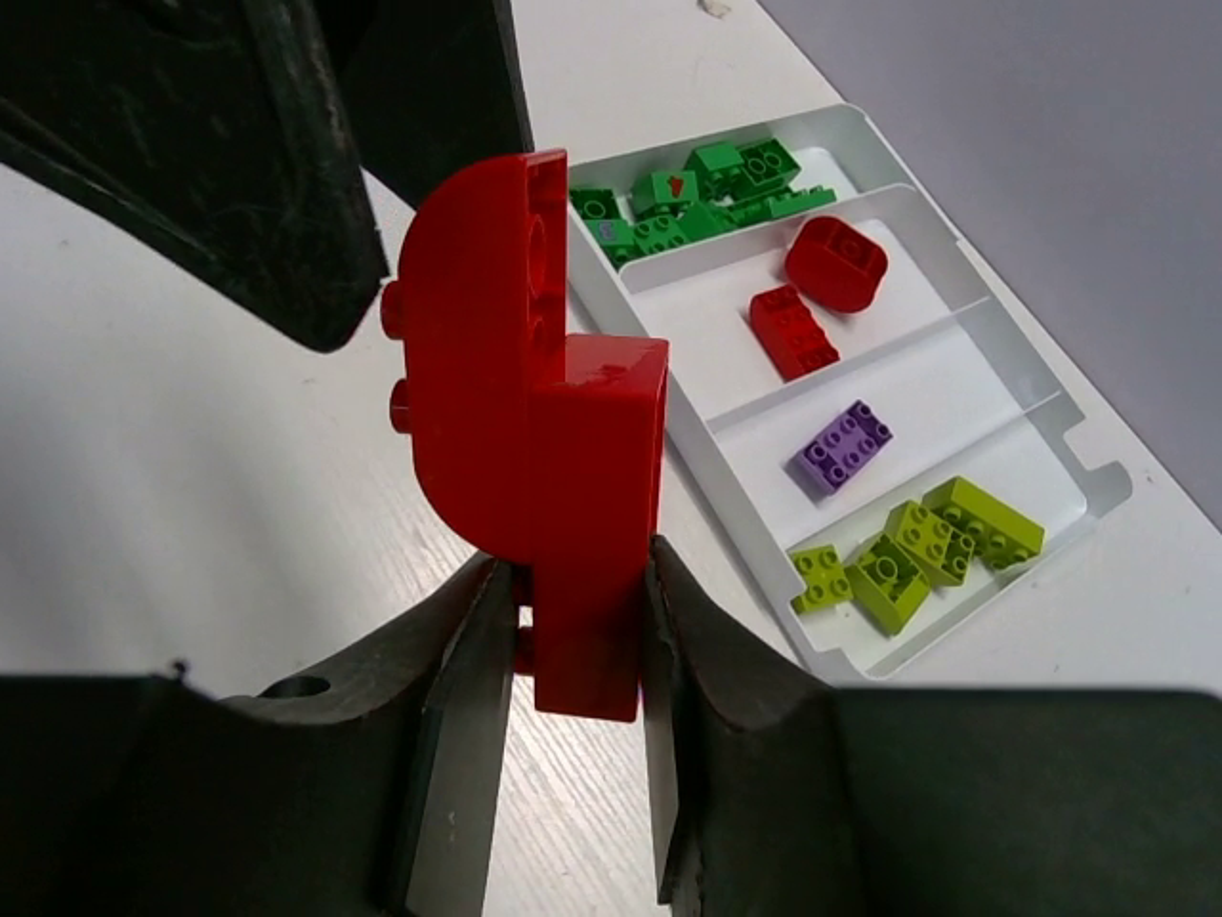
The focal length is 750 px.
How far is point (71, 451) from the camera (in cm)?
34.3
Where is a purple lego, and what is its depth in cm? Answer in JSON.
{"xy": [850, 440], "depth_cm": 44.5}
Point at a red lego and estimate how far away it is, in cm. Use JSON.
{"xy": [837, 266], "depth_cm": 47.5}
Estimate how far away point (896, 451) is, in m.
0.47
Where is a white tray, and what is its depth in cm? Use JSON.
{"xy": [936, 354], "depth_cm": 52.1}
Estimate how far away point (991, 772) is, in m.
0.03
